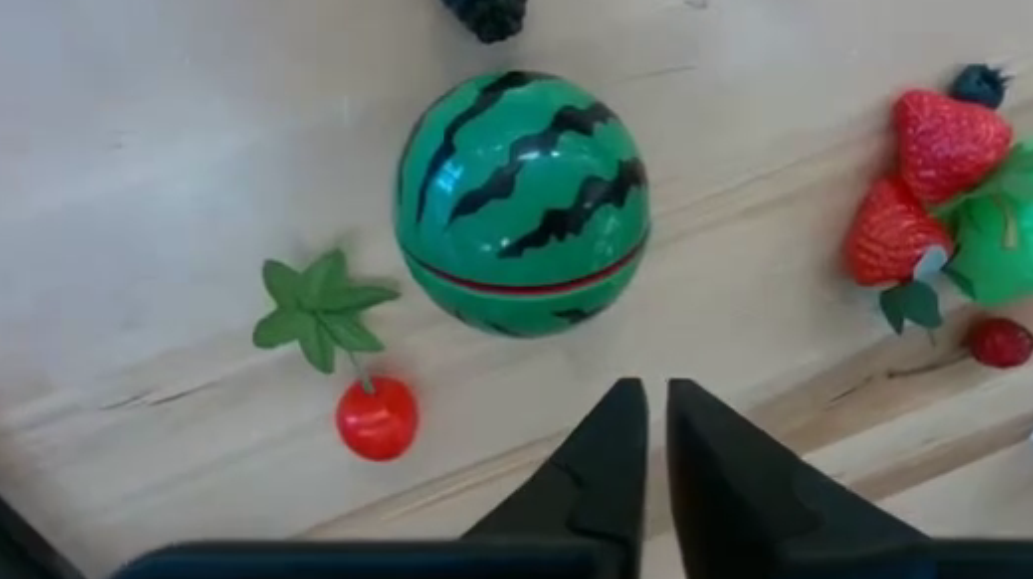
**Question:** After a quarter turn clockwise of the image, which of the small red cherry tomato seen at x=377, y=416 or the dark-striped green toy watermelon ball lies closer to the left edge?
(A) the small red cherry tomato
(B) the dark-striped green toy watermelon ball
**Answer:** A

**Question:** Suppose the dark-striped green toy watermelon ball and the small red cherry tomato seen at x=377, y=416 traded spots. Would the dark-striped green toy watermelon ball then be nearer the camera than the small red cherry tomato seen at x=377, y=416?
(A) no
(B) yes
**Answer:** A

